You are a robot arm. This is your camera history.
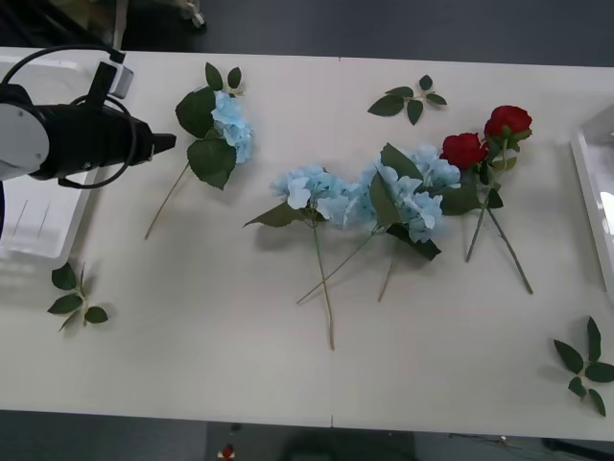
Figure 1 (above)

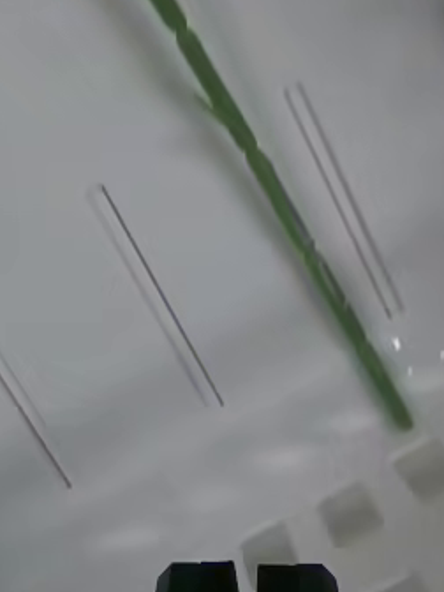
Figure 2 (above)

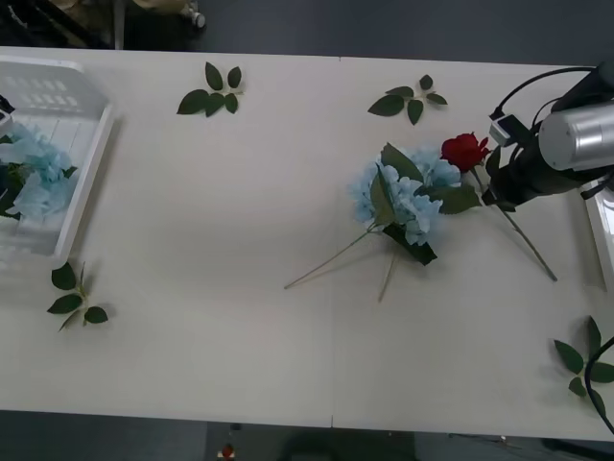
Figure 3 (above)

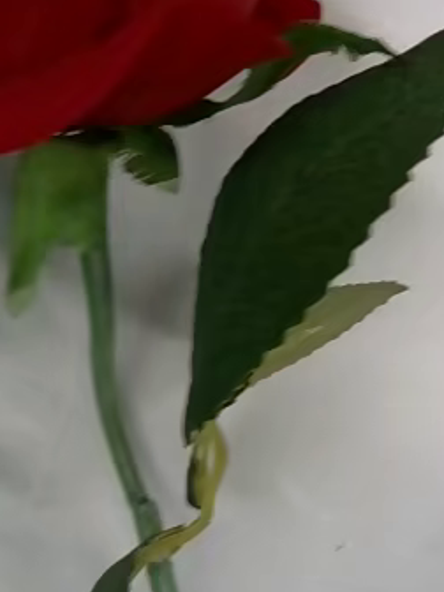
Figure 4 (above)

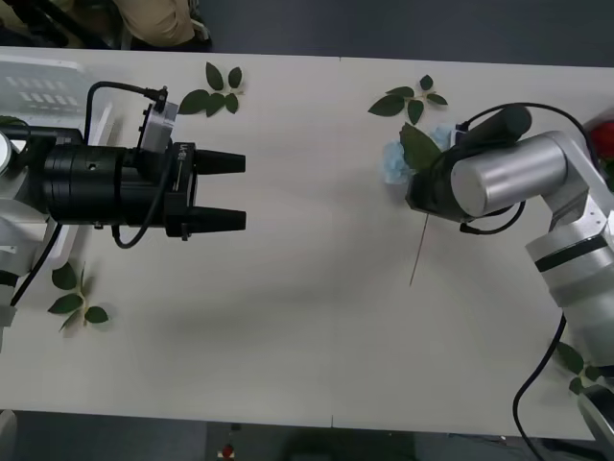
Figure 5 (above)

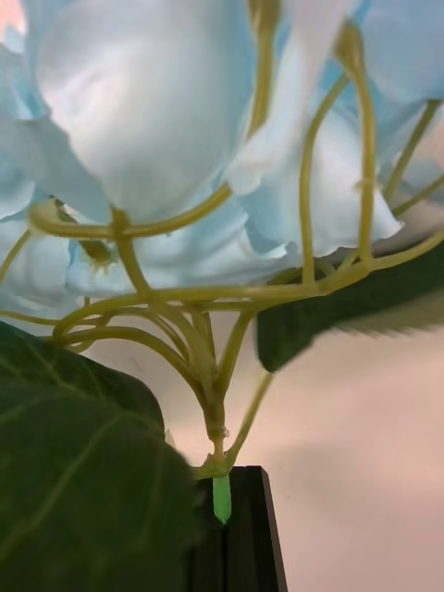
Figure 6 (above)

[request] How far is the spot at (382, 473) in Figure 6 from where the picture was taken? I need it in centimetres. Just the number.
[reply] 13.0
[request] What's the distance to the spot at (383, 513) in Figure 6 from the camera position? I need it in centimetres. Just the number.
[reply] 13.2
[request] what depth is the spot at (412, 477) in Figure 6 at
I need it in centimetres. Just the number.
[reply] 12.8
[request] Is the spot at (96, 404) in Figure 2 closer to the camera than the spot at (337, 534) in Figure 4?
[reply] no
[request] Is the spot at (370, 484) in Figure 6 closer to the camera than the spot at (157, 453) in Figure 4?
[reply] yes
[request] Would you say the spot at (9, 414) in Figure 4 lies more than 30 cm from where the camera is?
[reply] no
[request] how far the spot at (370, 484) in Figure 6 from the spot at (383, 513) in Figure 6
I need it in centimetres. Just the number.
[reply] 1.2
